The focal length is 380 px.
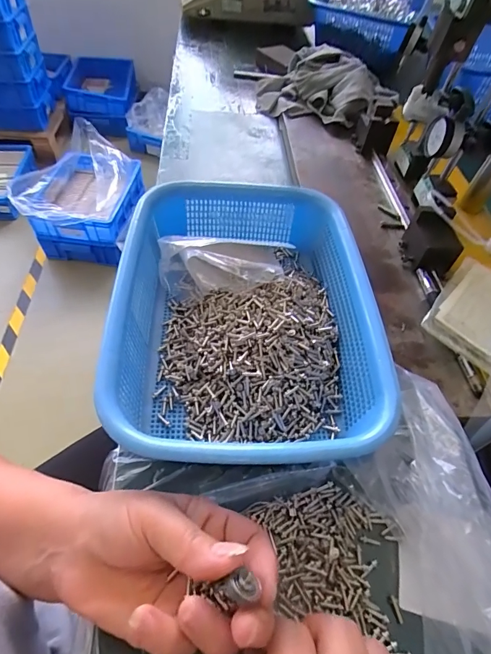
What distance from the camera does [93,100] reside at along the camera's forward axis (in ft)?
6.432

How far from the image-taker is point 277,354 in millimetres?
316

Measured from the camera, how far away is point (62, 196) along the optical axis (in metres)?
1.436

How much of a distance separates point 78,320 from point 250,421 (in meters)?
1.188

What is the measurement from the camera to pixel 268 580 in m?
0.196

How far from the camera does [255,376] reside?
1.005 feet

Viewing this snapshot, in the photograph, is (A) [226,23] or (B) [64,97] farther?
(B) [64,97]

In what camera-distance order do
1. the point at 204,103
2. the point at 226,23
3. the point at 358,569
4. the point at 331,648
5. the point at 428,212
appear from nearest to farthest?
1. the point at 331,648
2. the point at 358,569
3. the point at 428,212
4. the point at 204,103
5. the point at 226,23

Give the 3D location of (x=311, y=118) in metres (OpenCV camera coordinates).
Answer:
(0.108, -0.339, 0.617)

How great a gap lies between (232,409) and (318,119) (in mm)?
518

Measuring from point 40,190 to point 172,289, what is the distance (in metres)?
1.286

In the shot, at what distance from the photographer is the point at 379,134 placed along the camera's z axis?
1.771 ft

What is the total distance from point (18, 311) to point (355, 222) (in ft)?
4.092

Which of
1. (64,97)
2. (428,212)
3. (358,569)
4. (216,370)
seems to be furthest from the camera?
(64,97)

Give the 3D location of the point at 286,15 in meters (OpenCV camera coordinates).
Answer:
(0.091, -0.698, 0.852)

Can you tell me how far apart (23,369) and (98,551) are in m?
1.143

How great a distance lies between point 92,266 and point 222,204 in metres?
1.183

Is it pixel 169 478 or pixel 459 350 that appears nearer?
pixel 169 478

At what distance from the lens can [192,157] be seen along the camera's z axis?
1.897ft

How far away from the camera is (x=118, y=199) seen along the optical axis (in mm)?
1375

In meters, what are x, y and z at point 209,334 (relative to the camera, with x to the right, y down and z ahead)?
(-0.032, 0.006, 0.333)

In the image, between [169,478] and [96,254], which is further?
[96,254]

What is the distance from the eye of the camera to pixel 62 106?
1999 millimetres
